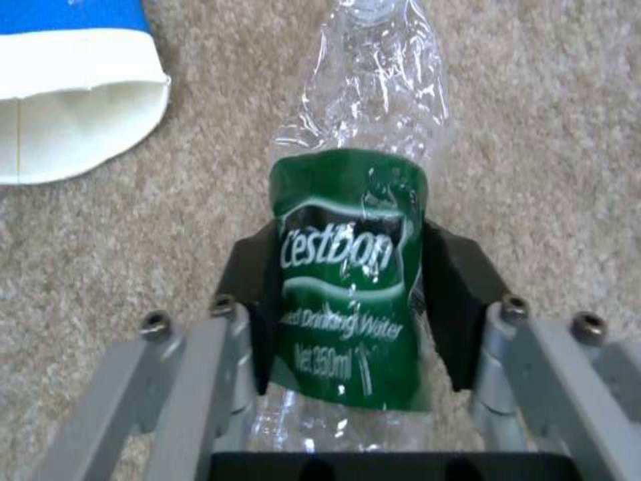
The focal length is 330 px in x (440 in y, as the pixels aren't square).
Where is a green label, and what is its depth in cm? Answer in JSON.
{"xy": [348, 204], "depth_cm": 10.2}
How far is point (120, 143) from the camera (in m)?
0.154
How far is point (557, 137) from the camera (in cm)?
14.4
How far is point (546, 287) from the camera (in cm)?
13.6
